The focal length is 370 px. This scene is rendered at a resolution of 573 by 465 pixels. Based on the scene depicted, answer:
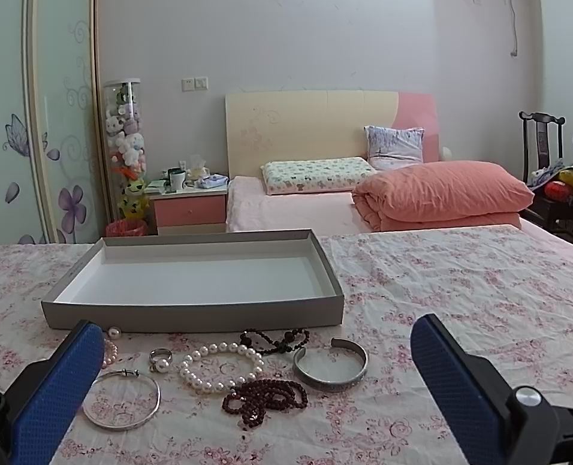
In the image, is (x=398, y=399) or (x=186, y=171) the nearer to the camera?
(x=398, y=399)

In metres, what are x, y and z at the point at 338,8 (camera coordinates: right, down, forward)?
(0.392, -1.543, 2.217)

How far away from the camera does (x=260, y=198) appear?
199.1cm

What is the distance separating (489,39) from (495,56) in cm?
14.4

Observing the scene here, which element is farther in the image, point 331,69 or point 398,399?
point 331,69

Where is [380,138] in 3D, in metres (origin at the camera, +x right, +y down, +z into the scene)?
(0.630, -0.611, 2.337)

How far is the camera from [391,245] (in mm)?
575

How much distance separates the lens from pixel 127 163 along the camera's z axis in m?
2.176

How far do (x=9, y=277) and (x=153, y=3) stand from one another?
2325mm

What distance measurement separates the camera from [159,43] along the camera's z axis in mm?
2148

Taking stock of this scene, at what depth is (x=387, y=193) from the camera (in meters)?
1.353

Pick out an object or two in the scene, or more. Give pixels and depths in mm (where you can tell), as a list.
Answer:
- white pearl bracelet [222, 368]
- ring [160, 359]
- bed [379, 197]: 1426 mm
- silver bangle [121, 401]
- nightstand [187, 209]: 2166 mm
- black bead string [277, 341]

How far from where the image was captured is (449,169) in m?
1.448

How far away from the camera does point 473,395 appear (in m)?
0.071

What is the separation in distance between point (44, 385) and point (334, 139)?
2.472 metres

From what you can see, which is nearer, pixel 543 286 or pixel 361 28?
pixel 543 286

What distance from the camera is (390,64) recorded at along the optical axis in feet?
7.816

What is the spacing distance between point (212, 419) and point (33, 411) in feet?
0.712
